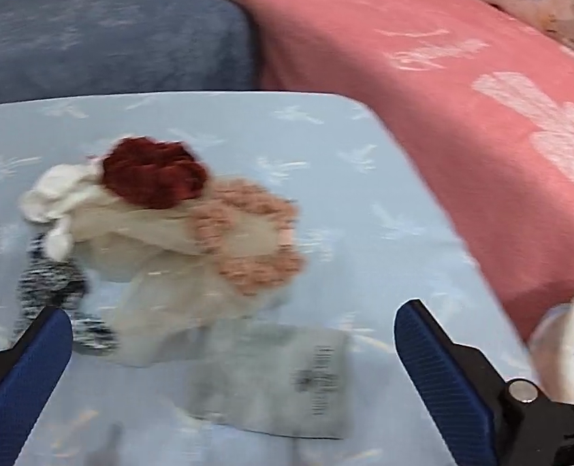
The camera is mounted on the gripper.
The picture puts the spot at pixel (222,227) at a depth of 9.8 inches.
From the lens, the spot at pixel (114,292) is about 10.6 inches away.
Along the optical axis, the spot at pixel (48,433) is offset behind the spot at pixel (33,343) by 4.5 inches.
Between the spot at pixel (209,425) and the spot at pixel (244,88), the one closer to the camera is the spot at pixel (209,425).
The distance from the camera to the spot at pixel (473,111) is 18.0 inches.
